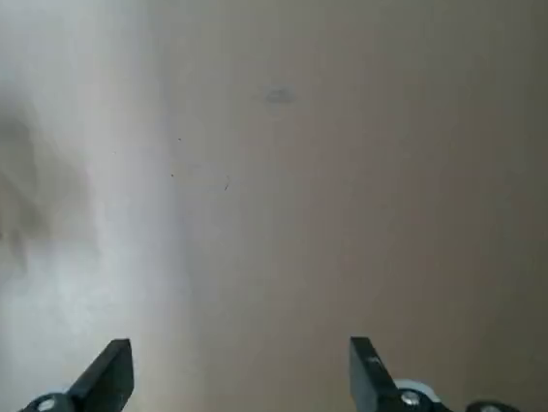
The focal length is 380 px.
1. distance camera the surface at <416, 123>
0.557 m
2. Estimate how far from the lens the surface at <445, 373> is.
0.614 m
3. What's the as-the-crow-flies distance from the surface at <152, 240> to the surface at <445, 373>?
0.523 m
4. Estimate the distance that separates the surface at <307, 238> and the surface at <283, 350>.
0.192 m
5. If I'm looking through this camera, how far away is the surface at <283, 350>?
0.614 m
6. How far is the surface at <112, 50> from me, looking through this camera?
0.549 m
